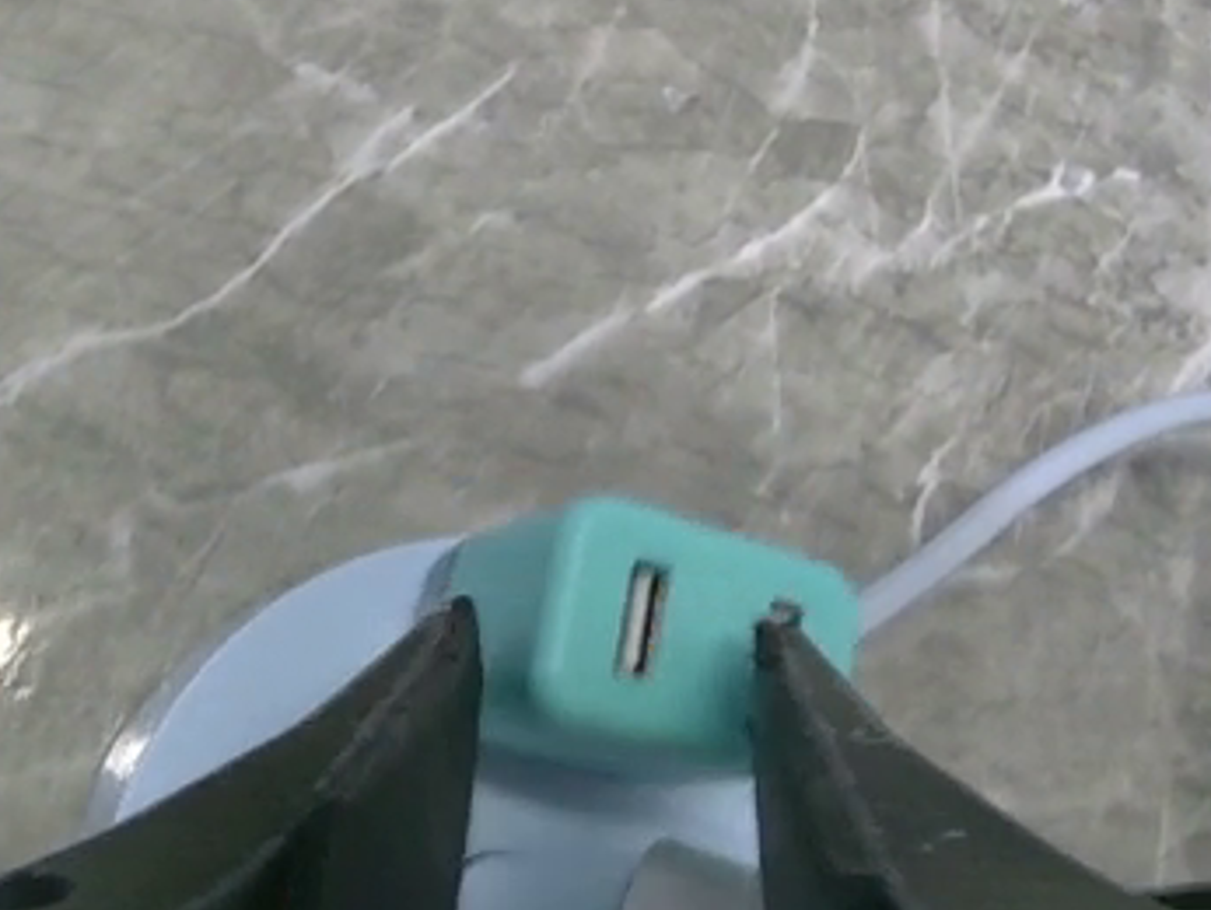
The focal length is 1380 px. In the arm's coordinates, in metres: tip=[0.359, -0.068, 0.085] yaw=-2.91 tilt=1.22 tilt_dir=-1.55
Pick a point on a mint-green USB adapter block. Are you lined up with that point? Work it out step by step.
Mint-green USB adapter block: at (617, 607)
Where the gripper would land if it went straight down: (616, 647)
Offset right in the image ~ -0.002 m
Offset up in the image ~ 0.004 m
Image right, in the arm's axes = (cos(yaw), sin(yaw)) = (cos(-2.91), sin(-2.91)) = (-0.973, -0.230)
Image up, in the arm's axes = (-sin(yaw), cos(yaw)) = (0.230, -0.973)
Move = offset right * image right + offset up * image up = -0.002 * (-0.973, -0.230) + 0.004 * (0.230, -0.973) = (0.003, -0.003) m
Goal = tip + move = (0.359, -0.068) + (0.003, -0.003) = (0.362, -0.071) m
Distance to move = sqrt(0.003**2 + (-0.003)**2) = 0.004 m
Lined up (within 0.02 m)? 0.004 < 0.02, so yes
